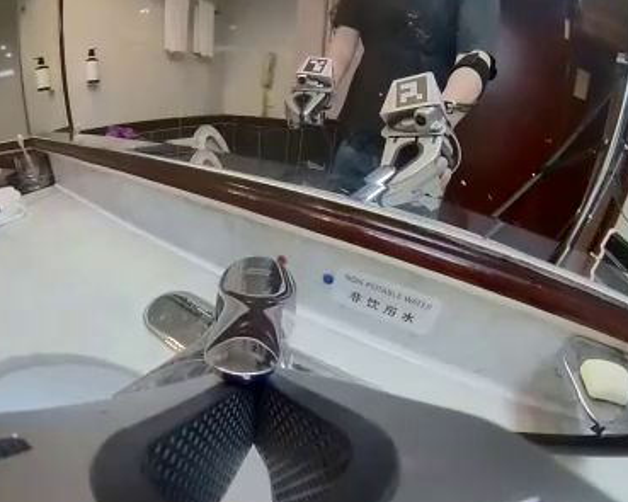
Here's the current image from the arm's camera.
Between the spot at column 215, row 416 and the spot at column 324, row 22, which is further from where the shot was taken? Answer in a sentence.
=> Between the spot at column 324, row 22 and the spot at column 215, row 416, the greater distance from the camera belongs to the spot at column 324, row 22.
closer to camera: the spot at column 189, row 244 or the spot at column 402, row 271? Answer in a sentence.
=> From the camera's viewpoint, the closer of the spot at column 189, row 244 and the spot at column 402, row 271 is the spot at column 402, row 271.
Give me the depth of the spot at column 79, row 126. Answer in a sentence.
=> From where the picture was taken, the spot at column 79, row 126 is about 79.9 cm away.
Depth to the spot at column 126, row 349, please. Answer in a sentence.
=> The scene depth at the spot at column 126, row 349 is 19.6 cm.
The spot at column 169, row 125 is how far from the camera? Answer in a sentence.
=> The camera's distance to the spot at column 169, row 125 comes out to 127.5 cm.
